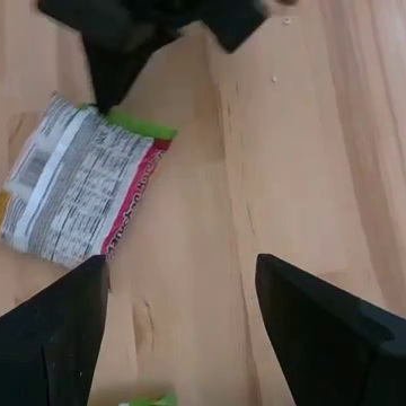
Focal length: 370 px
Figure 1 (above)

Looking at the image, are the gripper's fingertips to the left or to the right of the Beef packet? right
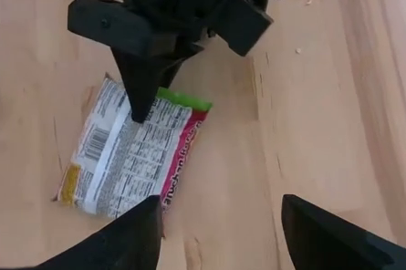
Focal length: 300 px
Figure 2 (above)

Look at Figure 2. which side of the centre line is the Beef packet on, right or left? left
